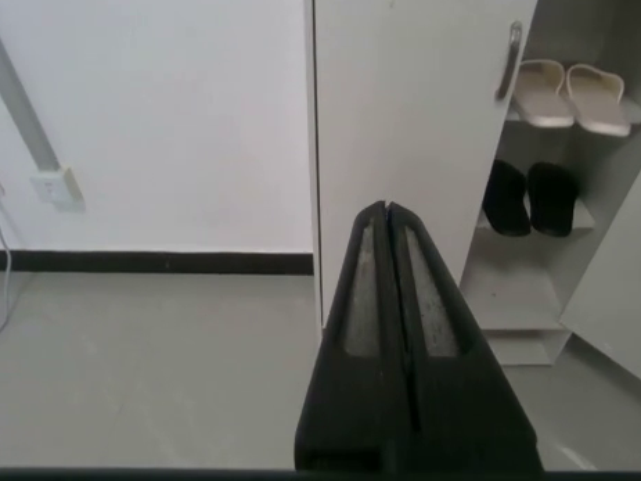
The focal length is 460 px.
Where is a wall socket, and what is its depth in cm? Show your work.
Position in the image: (54, 187)
Edges: (49, 172), (63, 204)
Size in the image = √((63 − 49)² + (204 − 172)²) = 35 px
True size ≈ 7.8 cm
Distance = focal length × true size / size in the image = 460 × 7.8 / 35 = 102.5 cm
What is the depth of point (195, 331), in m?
1.037
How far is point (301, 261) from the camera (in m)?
1.139
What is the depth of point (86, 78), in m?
0.825
